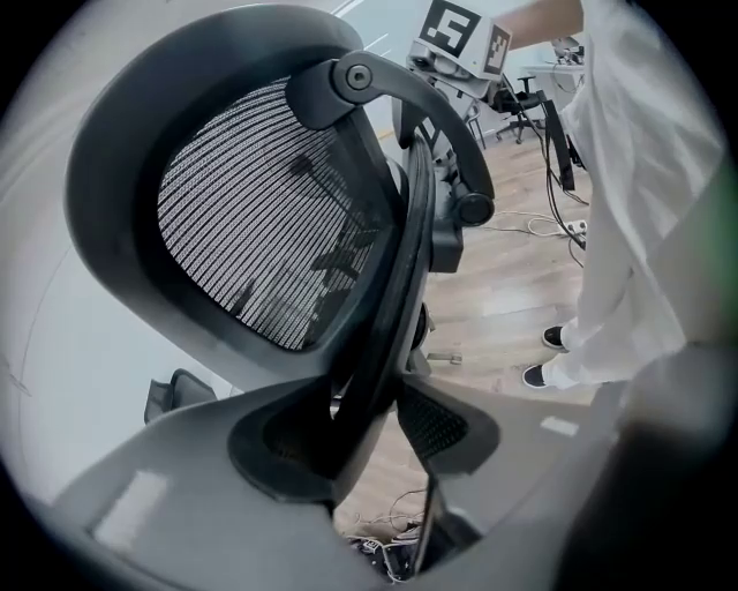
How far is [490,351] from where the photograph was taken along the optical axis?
0.710 m

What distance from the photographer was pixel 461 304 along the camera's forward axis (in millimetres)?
920

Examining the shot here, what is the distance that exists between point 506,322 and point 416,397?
3.021 ft

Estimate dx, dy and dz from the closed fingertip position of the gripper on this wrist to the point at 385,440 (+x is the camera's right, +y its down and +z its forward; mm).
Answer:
(88, 747, 664)

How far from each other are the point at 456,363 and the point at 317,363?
0.883 meters

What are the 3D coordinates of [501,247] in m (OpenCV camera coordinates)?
(0.828, -0.281, 0.913)

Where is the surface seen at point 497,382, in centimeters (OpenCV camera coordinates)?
(57.6, 40.1, 61.9)

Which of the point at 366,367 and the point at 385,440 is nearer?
the point at 366,367

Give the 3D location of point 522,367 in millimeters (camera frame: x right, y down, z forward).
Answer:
(682, 331, 582)

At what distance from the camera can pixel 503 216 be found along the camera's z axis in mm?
991

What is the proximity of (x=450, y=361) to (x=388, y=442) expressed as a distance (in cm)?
55.1

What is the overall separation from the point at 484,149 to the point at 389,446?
290.9cm

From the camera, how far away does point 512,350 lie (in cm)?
65.0

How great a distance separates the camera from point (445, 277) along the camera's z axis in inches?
42.27

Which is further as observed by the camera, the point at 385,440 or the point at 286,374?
the point at 385,440

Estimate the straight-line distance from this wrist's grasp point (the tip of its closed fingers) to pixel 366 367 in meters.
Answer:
0.018

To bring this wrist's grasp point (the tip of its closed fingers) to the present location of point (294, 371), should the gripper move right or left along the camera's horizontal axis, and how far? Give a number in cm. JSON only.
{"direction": "left", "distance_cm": 5.7}

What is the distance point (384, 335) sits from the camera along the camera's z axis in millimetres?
103

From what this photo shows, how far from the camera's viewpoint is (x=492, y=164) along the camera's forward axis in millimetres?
1288

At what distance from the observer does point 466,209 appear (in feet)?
0.809

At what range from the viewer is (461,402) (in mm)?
66

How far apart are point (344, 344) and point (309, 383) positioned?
3.4 centimetres

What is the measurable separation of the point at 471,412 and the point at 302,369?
9.9cm
